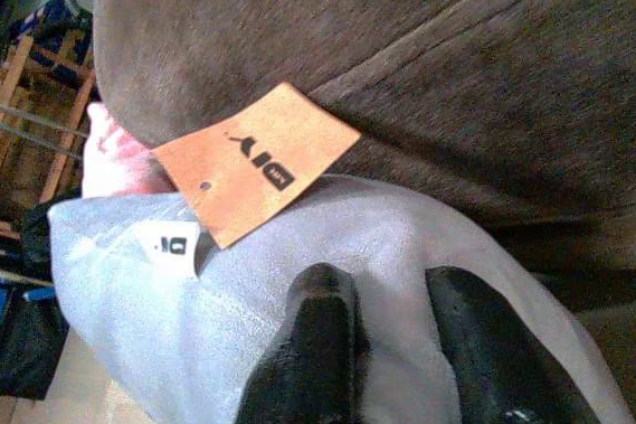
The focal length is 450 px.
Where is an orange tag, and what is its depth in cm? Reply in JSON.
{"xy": [239, 169], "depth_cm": 14.9}
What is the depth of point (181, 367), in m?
0.14
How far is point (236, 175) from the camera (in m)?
0.15
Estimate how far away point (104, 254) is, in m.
0.21
